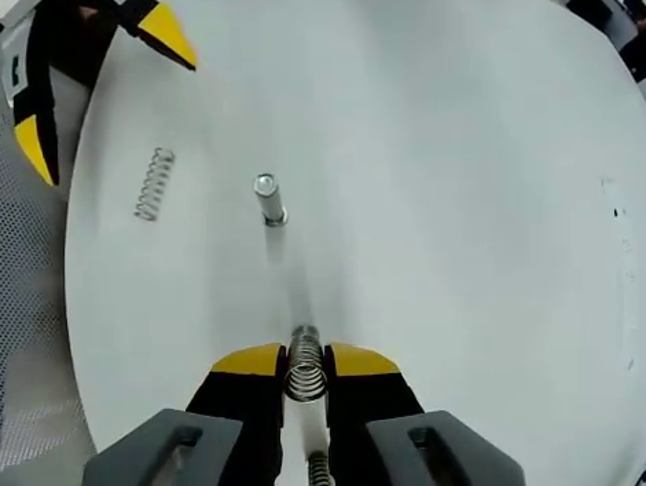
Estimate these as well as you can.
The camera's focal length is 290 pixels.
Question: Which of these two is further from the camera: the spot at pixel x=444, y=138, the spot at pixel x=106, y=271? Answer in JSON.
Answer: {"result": "spot at pixel x=444, y=138"}

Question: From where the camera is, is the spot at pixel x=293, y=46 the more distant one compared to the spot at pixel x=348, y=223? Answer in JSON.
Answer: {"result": true}

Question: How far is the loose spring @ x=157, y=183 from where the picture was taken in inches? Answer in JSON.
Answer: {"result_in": 7.2}

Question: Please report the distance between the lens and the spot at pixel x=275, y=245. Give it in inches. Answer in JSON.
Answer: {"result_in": 7.2}

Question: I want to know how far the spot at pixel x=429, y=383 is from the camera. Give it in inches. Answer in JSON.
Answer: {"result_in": 6.8}

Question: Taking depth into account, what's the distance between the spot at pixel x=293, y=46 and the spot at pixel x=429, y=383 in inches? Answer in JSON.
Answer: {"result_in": 11.5}

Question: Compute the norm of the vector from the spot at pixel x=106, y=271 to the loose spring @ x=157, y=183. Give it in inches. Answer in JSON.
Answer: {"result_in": 3.0}

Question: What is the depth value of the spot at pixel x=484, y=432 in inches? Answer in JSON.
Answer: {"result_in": 6.5}

